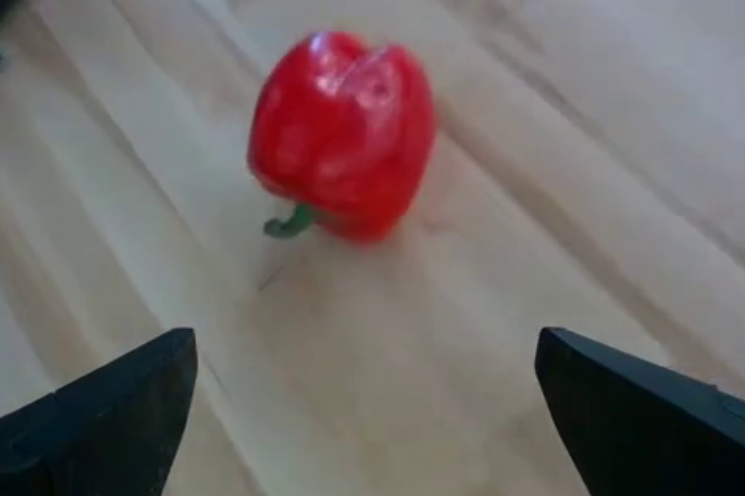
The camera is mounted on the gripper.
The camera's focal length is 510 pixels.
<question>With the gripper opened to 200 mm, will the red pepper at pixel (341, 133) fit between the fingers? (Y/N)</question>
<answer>Y</answer>
